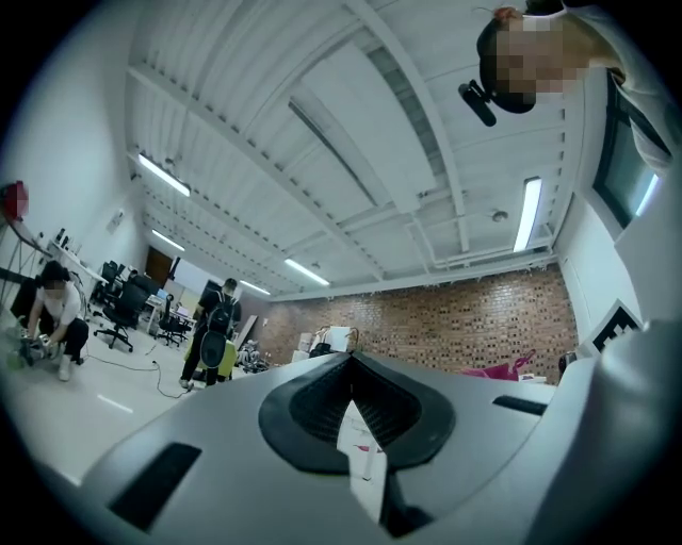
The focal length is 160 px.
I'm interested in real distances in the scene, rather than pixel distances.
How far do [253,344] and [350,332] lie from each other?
485.2 cm

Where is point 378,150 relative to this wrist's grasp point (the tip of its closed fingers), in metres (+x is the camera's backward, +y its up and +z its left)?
(-1.101, 1.138, -0.268)

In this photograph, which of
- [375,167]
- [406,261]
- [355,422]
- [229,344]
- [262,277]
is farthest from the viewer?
[262,277]

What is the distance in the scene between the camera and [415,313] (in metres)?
2.84

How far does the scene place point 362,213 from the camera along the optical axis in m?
2.32

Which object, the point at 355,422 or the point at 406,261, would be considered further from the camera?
the point at 406,261

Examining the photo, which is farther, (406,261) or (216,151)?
(406,261)

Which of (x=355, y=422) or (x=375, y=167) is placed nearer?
(x=355, y=422)

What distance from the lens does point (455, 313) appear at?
7.868ft

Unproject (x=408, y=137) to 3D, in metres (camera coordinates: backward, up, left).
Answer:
(-1.062, 1.129, -0.507)

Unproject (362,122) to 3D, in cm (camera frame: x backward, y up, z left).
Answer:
(-102.5, 122.1, -12.4)

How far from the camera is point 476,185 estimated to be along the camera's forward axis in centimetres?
150.2

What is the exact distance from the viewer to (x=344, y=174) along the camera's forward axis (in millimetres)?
1779

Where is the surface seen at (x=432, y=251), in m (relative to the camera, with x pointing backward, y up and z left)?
(-2.353, 0.336, -1.324)

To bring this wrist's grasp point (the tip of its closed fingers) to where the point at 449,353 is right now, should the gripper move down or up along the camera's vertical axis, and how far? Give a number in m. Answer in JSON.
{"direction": "down", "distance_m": 1.235}

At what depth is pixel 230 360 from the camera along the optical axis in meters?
2.07

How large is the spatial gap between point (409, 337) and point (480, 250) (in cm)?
189.3

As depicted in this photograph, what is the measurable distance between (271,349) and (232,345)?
325.5 centimetres

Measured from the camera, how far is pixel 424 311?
275.5cm

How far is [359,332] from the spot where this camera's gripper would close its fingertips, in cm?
347.8

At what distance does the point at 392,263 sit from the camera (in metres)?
3.32

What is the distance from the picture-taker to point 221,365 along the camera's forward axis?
6.403 feet

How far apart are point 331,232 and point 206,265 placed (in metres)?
5.28

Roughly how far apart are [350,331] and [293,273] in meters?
2.56

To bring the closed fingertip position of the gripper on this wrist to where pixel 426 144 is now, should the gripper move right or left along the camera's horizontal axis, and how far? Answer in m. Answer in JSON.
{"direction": "right", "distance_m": 0.800}

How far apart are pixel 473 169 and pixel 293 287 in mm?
5642

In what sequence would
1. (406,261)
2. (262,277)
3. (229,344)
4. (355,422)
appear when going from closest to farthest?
(355,422) < (229,344) < (406,261) < (262,277)
